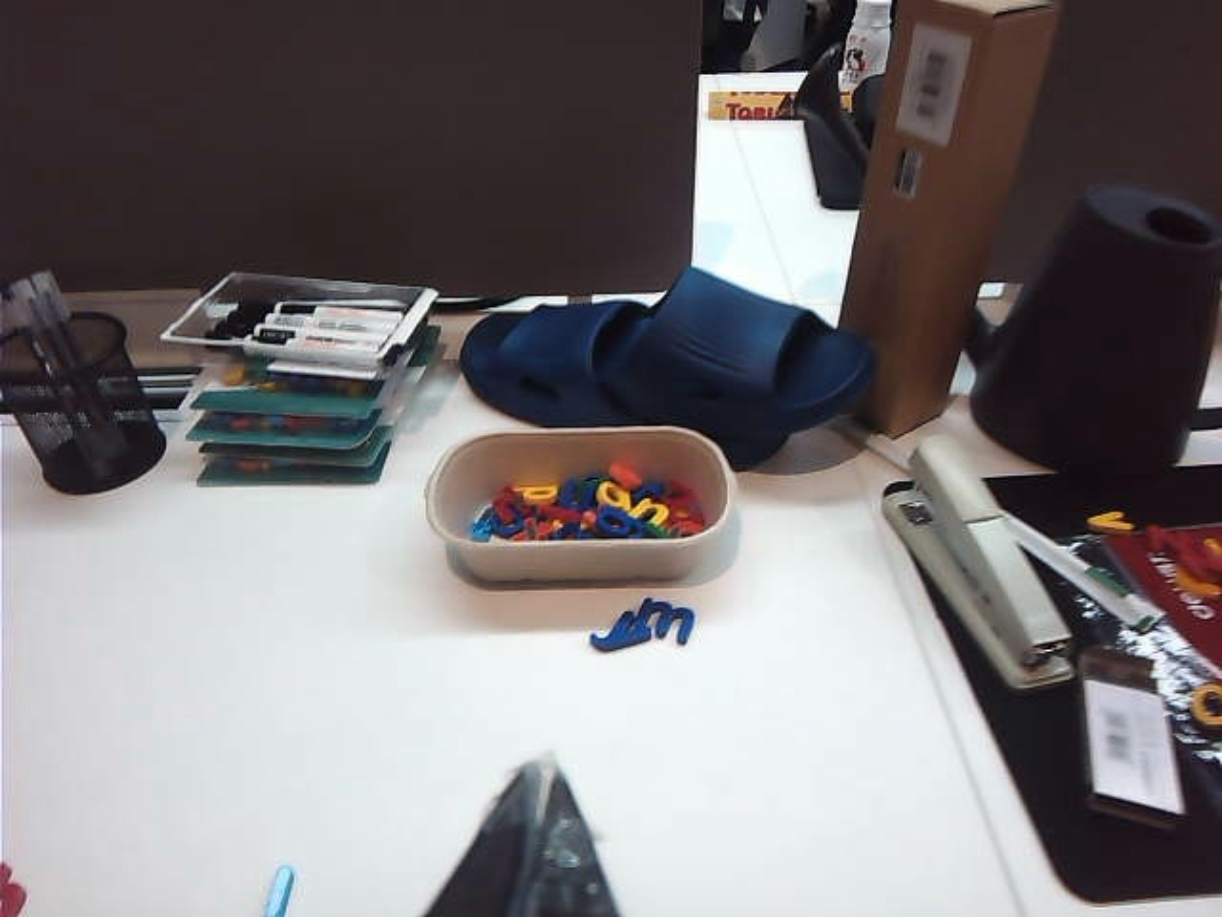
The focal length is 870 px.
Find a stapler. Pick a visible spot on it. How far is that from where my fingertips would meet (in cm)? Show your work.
Where the fingertips would meet: pixel (540, 794), depth ≈ 9.6 cm
Stapler: pixel (948, 520), depth ≈ 52.7 cm
Ahead = object depth − fingertip depth = 52.7 − 9.6 = 43.1 cm
Right of the fingertips ≈ 20.6 cm
Down from the fingertips ≈ 0.2 cm
Total distance = √(ahead² + right² + down²) = √(43.1² + 20.6² + 0.2²) = 47.8 cm
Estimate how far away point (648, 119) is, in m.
0.70
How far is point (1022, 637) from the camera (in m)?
0.47
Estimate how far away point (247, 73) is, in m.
0.66
